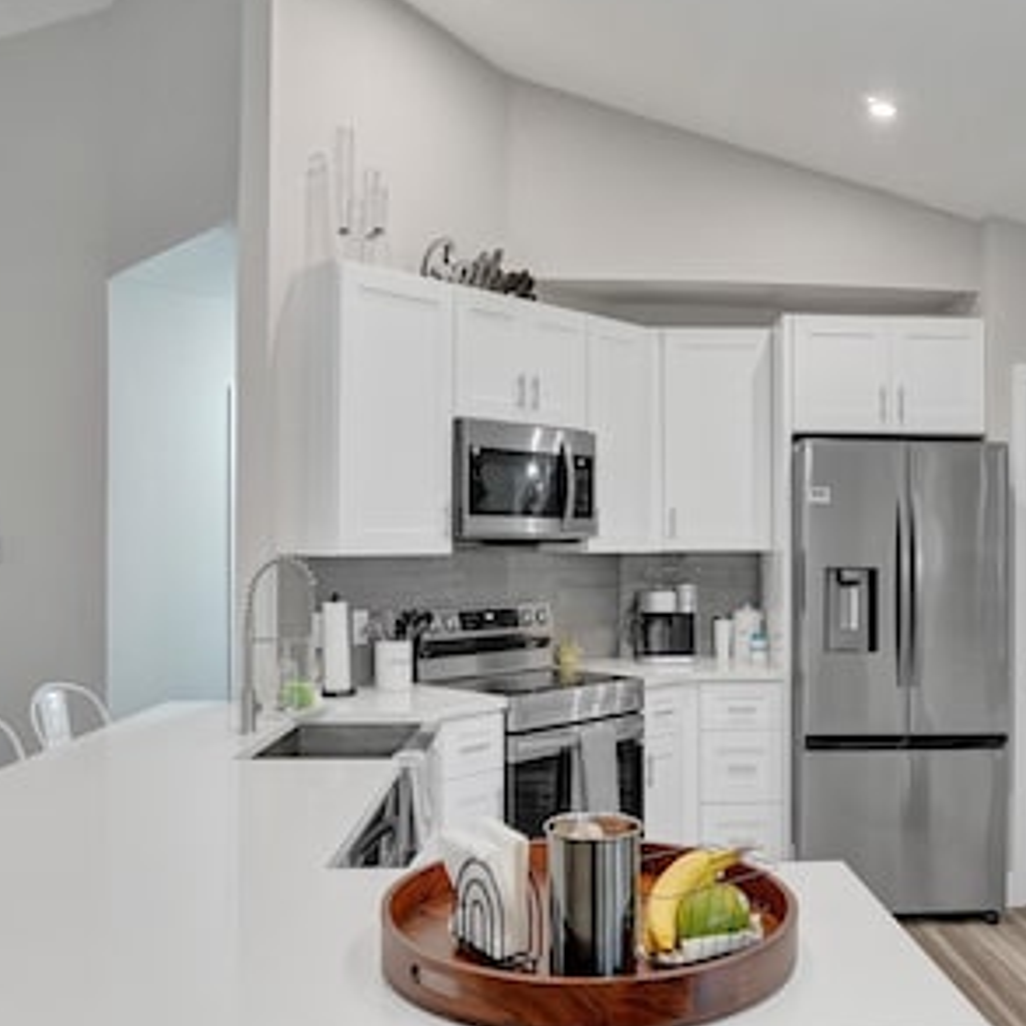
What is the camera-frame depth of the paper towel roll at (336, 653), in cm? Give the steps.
Opposite edges: (335, 598), (337, 696)
Actual span across the line of sight ~ 30.3 cm
Span in the image = sqrt((337 - 335)**2 + (696 - 598)**2) = 98 px
Focal length ~ 1130 px
Distance = focal length * actual span / span in the image = 1130 * 30.3 / 98 = 349.4 cm
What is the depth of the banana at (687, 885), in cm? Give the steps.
Opposite edges: (726, 848), (649, 951)
Actual span across the line of sight ~ 14.8 cm
Span in the image = sqrt((726 - 649)**2 + (951 - 848)**2) = 129 px
Distance = focal length * actual span / span in the image = 1130 * 14.8 / 129 = 129.6 cm
